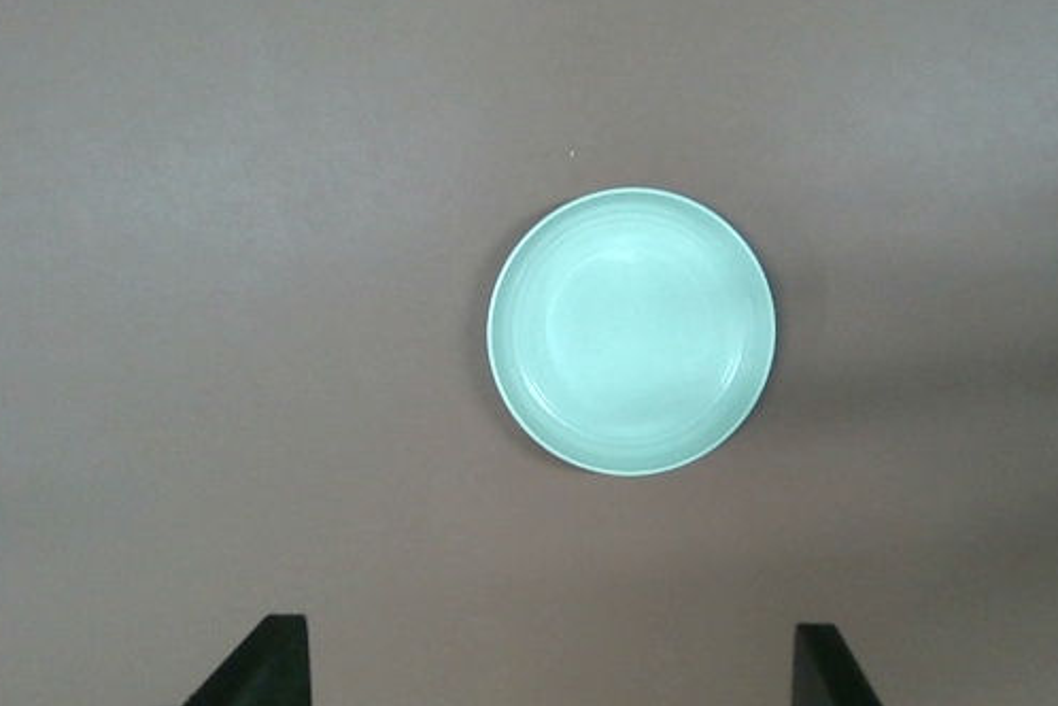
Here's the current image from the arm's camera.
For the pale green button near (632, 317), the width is 180 millimeters.
